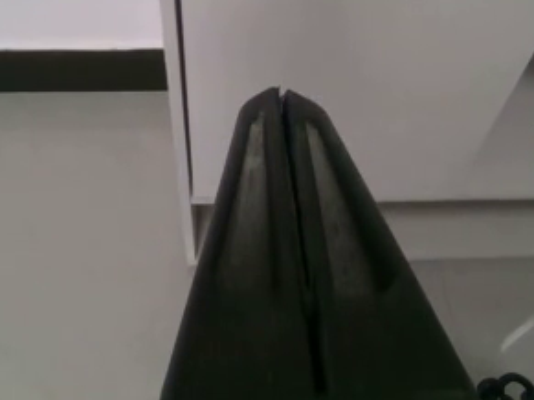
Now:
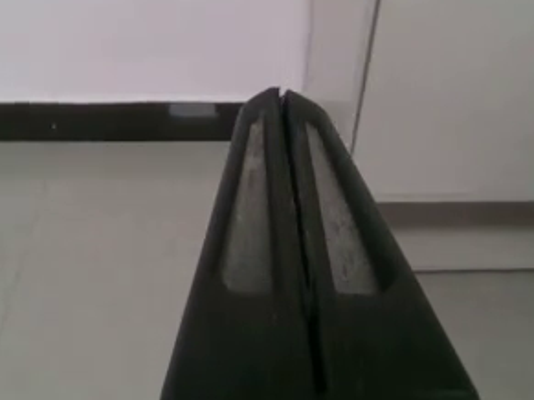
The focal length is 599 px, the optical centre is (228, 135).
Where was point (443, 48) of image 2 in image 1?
[268, 37]
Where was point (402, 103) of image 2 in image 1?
[228, 101]
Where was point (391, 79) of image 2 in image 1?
[204, 74]
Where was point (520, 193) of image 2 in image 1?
[402, 194]
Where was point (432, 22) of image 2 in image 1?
[244, 5]
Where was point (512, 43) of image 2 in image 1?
[367, 29]
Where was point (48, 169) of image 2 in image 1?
out of view
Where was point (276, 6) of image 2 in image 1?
out of view
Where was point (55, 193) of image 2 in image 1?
out of view
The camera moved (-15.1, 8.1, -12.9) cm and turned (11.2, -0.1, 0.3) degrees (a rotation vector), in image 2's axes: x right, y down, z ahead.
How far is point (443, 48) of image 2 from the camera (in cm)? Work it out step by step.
Match in image 1: (268, 37)
Lens distortion: small
With the camera's turn undone = (268, 37) rotated by (-11.2, 0.1, -0.3) degrees = (268, 155)
Disparity in x = 268 − 443 = -175 px
Pixels from centre = 268 − 228 = 40 px
Depth = (focal length × move right − pixels from centre × move ahead) ÷ disparity = (599 × (-15.1) − 40 × (-12.9)) ÷ (-175) = (-9044.9 − (-516)) ÷ (-175) = -8528.9 ÷ (-175) = 48.7 cm
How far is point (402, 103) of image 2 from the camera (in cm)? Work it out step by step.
Match in image 1: (228, 101)
Lens distortion: small
With the camera's turn undone = (228, 101) rotated by (-11.2, 0.1, -0.3) degrees = (229, 219)
Disparity in x = 229 − 402 = -173 px
Pixels from centre = 229 − 228 = 1 px
Depth = (focal length × move right − pixels from centre × move ahead) ÷ disparity = (599 × (-15.1) − 1 × (-12.9)) ÷ (-173) = (-9044.9 − (-12.9)) ÷ (-173) = -9032 ÷ (-173) = 52.2 cm
